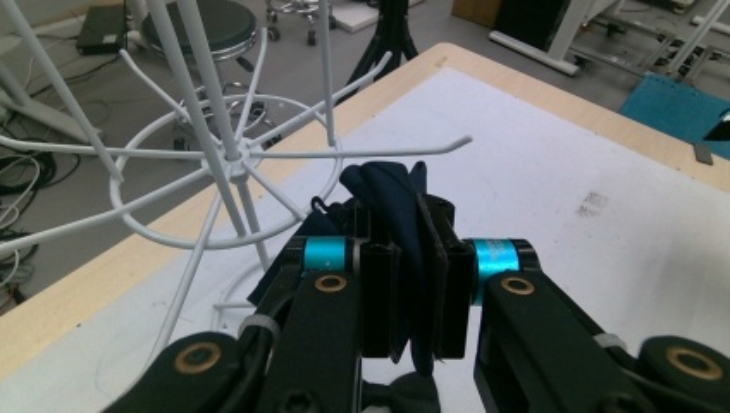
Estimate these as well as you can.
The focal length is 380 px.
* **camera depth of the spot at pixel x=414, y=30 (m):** 2.09
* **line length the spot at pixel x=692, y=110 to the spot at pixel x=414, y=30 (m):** 1.34
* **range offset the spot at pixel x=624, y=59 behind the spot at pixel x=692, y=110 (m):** 0.57
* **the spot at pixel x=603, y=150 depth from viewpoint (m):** 0.51
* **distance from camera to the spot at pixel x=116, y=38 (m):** 1.76
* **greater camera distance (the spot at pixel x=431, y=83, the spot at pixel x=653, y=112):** spot at pixel x=653, y=112
